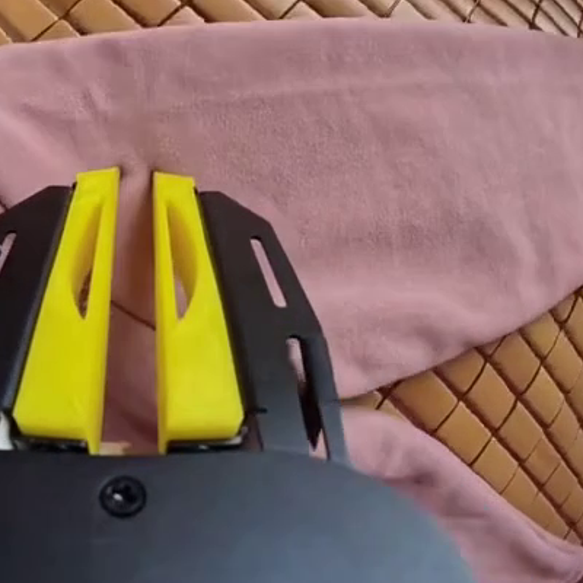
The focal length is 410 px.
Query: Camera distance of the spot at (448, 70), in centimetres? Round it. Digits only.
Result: 25
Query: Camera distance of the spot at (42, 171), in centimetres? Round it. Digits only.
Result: 16
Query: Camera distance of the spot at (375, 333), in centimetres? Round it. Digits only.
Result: 23
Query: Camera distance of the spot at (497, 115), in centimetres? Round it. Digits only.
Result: 27
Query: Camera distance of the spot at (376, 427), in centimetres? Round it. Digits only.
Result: 23
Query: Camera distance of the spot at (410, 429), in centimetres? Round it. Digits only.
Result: 24
